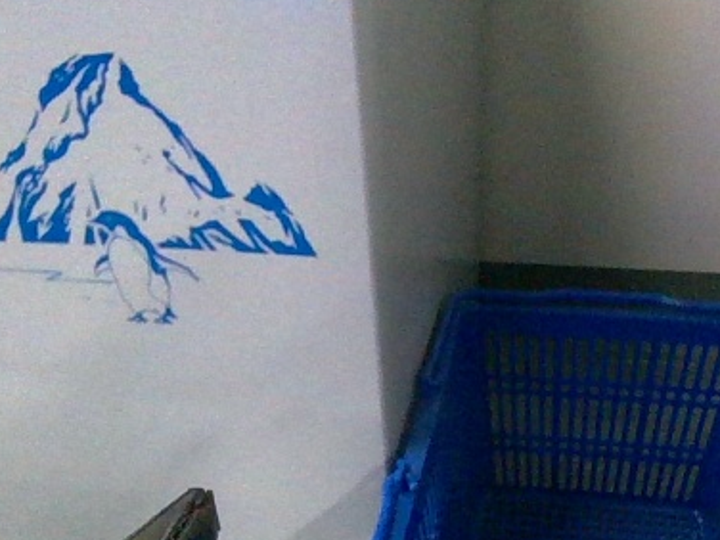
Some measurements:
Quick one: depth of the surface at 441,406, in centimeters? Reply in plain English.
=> The surface at 441,406 has a depth from the camera of 61.5 centimeters.
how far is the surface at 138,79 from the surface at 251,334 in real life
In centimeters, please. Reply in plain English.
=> From the surface at 251,334 to the surface at 138,79 it is 17.3 centimeters.
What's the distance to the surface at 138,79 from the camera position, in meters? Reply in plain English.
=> The surface at 138,79 lies at roughly 0.469 meters from the camera.
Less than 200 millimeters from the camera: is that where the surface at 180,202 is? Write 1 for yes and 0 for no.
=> 0
